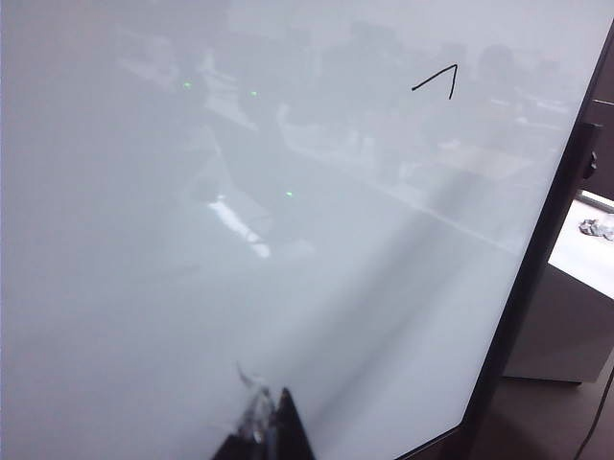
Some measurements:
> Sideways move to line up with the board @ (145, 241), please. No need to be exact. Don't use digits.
ninety-nine millimetres left
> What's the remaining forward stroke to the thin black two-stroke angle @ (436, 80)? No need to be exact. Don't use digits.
three hundred nineteen millimetres
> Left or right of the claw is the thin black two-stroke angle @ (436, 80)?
right
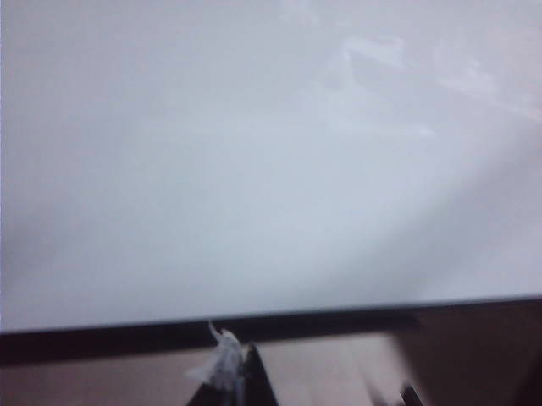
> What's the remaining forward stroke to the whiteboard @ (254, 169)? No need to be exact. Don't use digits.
two hundred forty-eight millimetres
